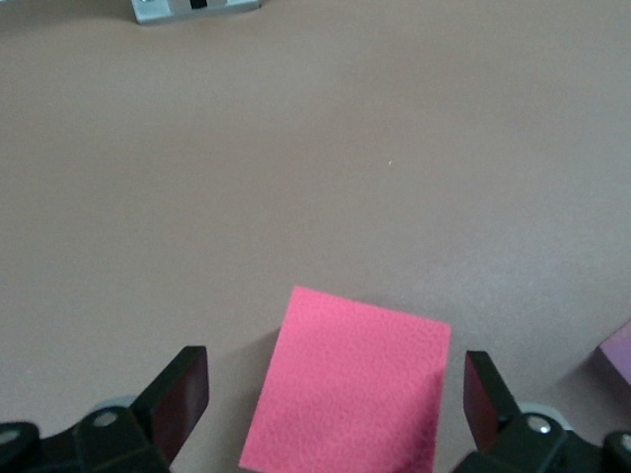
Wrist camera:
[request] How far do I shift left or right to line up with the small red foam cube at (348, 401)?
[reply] 0.005 m to the right, approximately.
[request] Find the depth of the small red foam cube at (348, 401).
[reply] The small red foam cube at (348, 401) sits about 0.142 m away.
